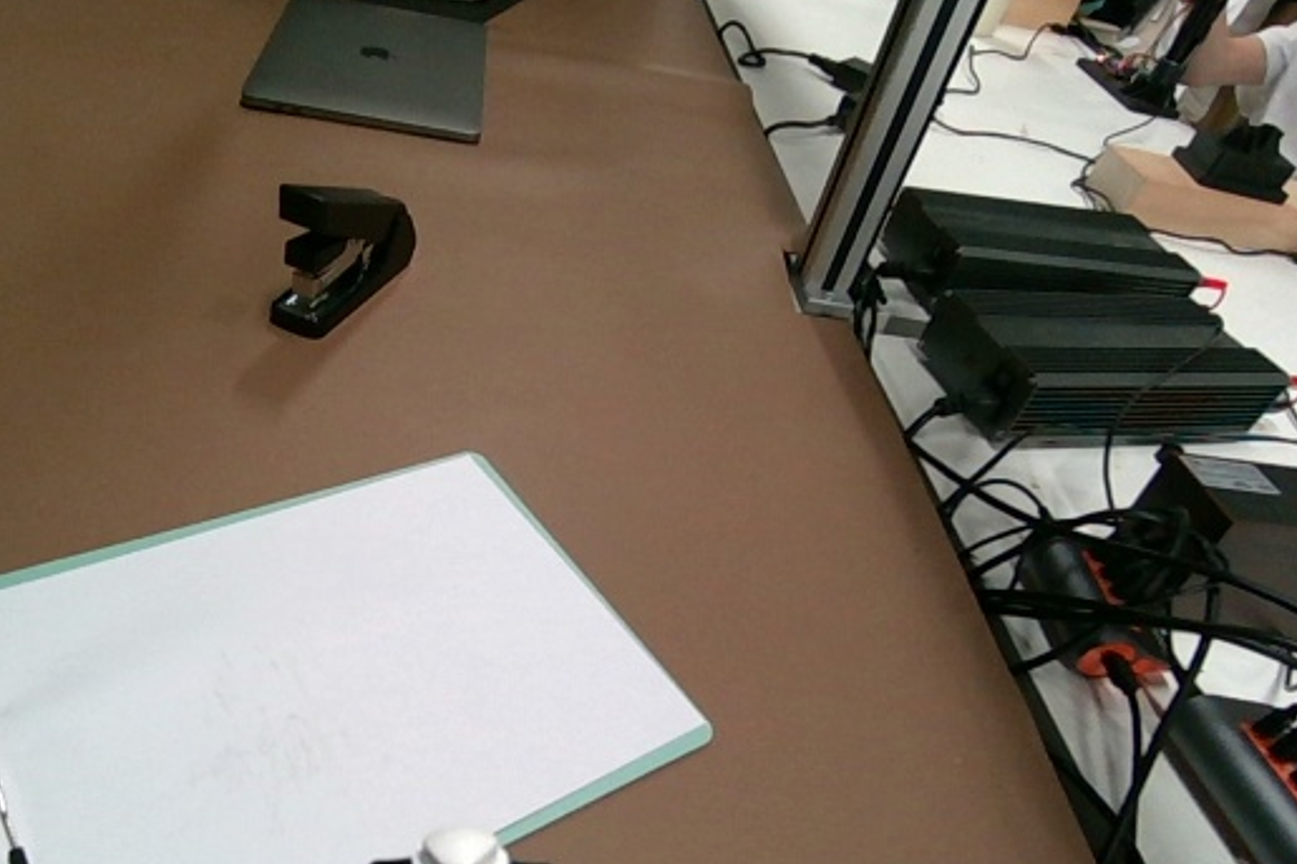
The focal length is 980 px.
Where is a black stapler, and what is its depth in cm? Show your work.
Position in the image: (358, 240)
Endpoints: (338, 323), (349, 190)
Span in pixels = √((349 - 338)² + (323 - 190)²) = 133 px
Real span ≈ 8.4 cm
Depth = focal length × real span / span in pixels = 980 × 8.4 / 133 = 61.9 cm
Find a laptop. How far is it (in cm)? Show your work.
Position in the image: (358, 64)
Endpoints: (262, 48), (481, 82)
Span in pixels = √((481 - 262)² + (82 - 48)²) = 222 px
Real span ≈ 21.1 cm
Depth = focal length × real span / span in pixels = 980 × 21.1 / 222 = 93.1 cm
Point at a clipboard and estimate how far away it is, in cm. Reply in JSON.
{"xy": [235, 709], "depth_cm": 41.4}
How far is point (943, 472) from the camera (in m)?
0.619
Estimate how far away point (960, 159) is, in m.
1.114
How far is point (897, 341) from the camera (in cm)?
77.7
